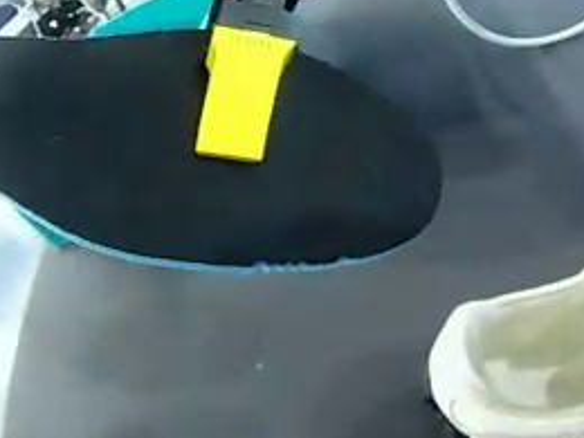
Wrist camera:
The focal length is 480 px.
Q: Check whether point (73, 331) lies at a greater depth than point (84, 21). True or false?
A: false
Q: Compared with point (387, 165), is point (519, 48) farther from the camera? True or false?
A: true
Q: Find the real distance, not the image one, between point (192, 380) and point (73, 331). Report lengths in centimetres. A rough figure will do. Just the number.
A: 20
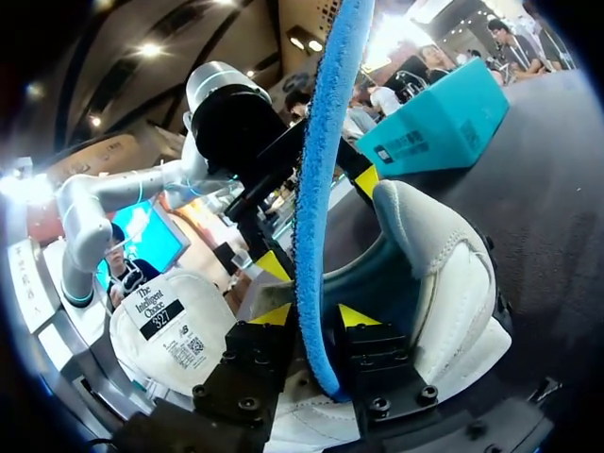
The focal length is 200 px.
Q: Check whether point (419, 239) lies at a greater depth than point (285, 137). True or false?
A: false
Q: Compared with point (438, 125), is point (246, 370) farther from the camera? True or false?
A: false
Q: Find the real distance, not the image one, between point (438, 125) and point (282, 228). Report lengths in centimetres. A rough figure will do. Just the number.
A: 118
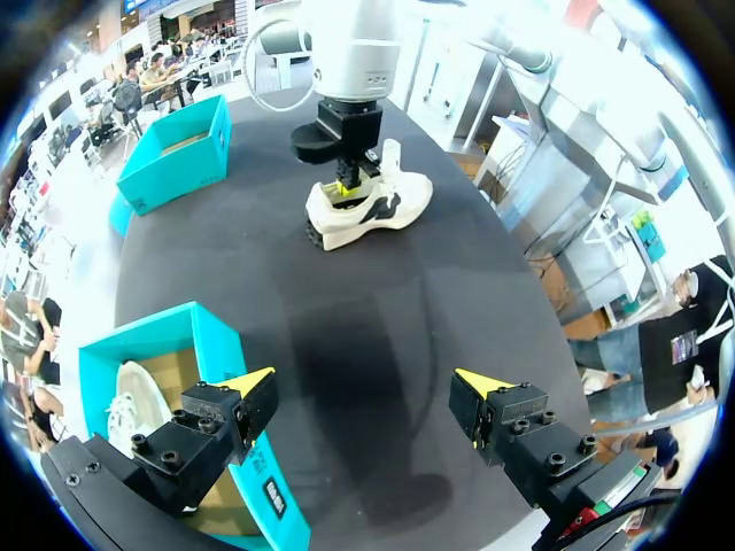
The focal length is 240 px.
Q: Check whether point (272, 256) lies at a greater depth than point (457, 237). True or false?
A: false
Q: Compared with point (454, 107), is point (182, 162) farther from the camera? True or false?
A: false
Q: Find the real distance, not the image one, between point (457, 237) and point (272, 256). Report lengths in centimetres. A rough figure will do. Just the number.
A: 39
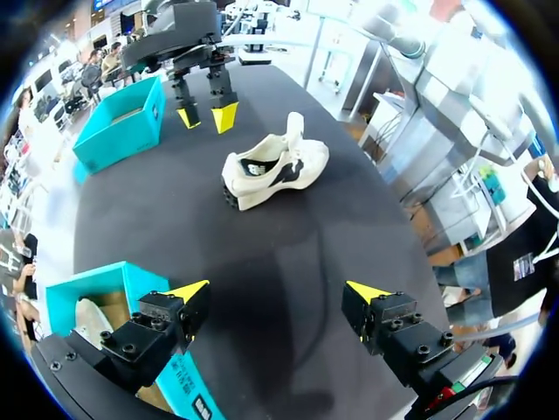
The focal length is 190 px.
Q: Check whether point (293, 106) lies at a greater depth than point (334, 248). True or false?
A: true
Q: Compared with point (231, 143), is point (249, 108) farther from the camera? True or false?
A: true
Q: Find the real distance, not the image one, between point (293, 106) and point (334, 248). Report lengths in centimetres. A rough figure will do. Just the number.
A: 56
